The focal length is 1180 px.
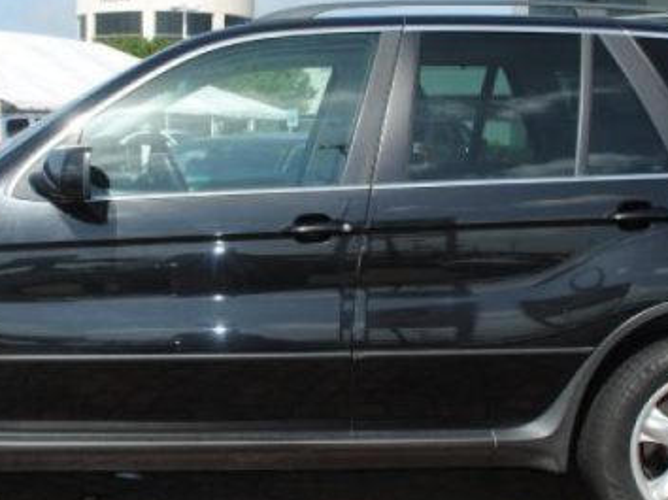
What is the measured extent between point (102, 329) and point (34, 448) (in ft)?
1.56

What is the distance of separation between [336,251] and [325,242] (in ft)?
0.16

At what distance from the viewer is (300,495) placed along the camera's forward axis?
4867 millimetres

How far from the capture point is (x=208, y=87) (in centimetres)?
421

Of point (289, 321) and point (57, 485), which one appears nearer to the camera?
point (289, 321)

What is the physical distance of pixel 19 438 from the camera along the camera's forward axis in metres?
3.94

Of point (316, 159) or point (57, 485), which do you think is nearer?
point (316, 159)

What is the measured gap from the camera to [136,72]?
4.14 metres

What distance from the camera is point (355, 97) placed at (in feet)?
13.7

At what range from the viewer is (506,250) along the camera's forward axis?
13.2 ft

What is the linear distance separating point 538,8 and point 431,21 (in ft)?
1.56

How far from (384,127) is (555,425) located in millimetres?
1184

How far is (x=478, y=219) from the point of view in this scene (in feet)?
13.2

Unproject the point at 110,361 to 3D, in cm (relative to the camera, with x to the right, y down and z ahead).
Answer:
(-74, 37, 388)

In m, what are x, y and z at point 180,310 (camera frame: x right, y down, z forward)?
(-0.51, 0.20, 3.90)

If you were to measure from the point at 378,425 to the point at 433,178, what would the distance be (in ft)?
2.84

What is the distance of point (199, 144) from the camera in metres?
4.16

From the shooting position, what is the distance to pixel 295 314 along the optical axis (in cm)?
393

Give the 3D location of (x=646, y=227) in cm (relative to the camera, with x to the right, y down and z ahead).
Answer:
(107, -8, 412)

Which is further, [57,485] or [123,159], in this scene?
[57,485]

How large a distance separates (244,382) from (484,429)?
0.85 metres
